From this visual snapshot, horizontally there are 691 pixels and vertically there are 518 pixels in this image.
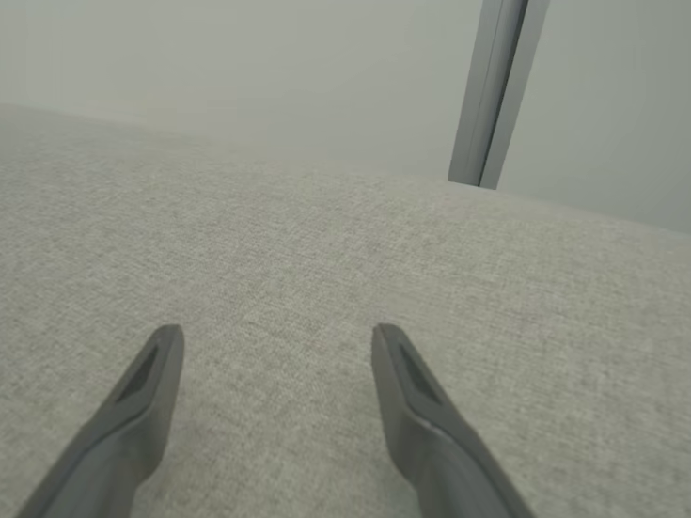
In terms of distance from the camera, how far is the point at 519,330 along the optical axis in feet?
0.49

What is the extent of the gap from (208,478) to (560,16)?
541mm

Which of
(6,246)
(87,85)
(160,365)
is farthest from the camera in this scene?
(87,85)

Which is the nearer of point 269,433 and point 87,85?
point 269,433

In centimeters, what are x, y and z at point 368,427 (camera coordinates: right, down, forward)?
(0.5, 4.0, 10.9)

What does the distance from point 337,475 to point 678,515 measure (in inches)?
2.75

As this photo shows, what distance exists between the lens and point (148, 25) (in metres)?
0.70

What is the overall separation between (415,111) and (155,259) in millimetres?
498

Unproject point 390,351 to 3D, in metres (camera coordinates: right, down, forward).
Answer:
(0.009, 0.019, 0.096)

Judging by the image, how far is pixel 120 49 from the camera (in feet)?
2.42

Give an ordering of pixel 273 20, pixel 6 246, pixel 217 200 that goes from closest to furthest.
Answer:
1. pixel 6 246
2. pixel 217 200
3. pixel 273 20

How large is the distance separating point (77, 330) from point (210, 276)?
4.7 centimetres

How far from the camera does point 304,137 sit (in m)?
0.68

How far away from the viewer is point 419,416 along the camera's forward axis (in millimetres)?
80

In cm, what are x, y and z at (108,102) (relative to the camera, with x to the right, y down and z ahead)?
(-42.8, -28.7, 80.1)

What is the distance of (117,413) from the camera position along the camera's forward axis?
0.236 feet

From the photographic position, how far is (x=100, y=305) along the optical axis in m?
0.14

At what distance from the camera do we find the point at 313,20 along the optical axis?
59.8cm

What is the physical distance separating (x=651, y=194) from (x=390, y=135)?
0.943ft

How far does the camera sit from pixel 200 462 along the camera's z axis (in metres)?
0.09

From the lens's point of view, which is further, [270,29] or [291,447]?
[270,29]

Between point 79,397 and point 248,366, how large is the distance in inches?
1.71

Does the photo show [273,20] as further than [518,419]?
Yes
